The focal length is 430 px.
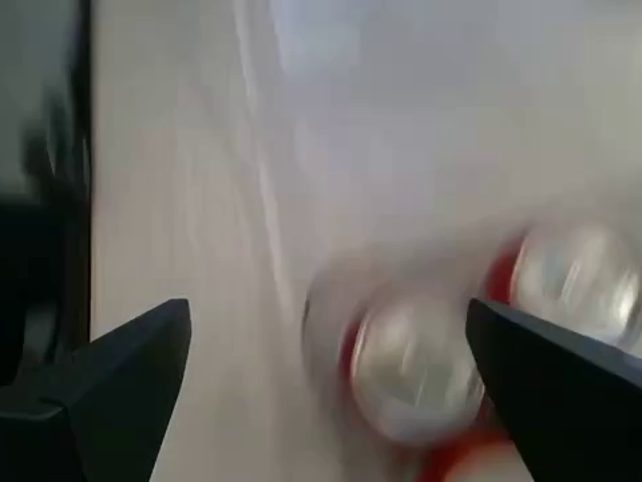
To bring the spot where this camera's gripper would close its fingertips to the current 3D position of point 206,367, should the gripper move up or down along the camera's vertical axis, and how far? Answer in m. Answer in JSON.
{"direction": "down", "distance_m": 0.071}

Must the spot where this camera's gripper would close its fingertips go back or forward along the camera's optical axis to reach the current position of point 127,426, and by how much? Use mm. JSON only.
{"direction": "back", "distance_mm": 36}

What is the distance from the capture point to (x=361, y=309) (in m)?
0.314

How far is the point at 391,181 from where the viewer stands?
34.6 cm

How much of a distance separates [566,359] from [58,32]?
1.696ft

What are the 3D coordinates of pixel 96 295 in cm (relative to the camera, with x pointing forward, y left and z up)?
(32.9, 17.5, -4.2)

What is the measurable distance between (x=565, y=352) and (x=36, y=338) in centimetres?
35.7

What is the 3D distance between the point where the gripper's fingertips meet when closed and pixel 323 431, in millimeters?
209

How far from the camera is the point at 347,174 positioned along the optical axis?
35.0 cm

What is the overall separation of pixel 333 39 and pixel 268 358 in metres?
0.284

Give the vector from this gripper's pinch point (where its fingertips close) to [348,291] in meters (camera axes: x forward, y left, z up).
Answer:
(0.210, -0.016, -0.017)

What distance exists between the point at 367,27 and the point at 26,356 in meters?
0.395

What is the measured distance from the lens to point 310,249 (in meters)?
0.331

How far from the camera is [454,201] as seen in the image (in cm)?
33.7

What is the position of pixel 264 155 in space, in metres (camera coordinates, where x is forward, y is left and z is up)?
(0.361, 0.048, 0.071)

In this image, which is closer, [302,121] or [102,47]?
[302,121]

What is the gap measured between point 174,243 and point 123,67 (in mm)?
192

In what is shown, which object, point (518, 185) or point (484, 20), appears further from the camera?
point (484, 20)

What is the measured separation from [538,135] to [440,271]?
0.449 feet

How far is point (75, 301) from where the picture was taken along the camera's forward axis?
0.326 metres

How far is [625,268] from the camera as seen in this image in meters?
0.189

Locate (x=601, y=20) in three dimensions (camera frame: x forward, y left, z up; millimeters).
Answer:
(383, -237, 187)

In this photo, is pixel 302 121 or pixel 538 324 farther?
pixel 302 121

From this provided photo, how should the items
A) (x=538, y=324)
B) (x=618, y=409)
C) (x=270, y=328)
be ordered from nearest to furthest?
(x=618, y=409)
(x=538, y=324)
(x=270, y=328)

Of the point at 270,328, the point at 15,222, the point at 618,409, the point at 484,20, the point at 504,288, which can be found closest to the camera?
the point at 618,409

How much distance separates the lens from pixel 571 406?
0.076 metres

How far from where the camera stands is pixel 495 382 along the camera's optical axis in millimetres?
97
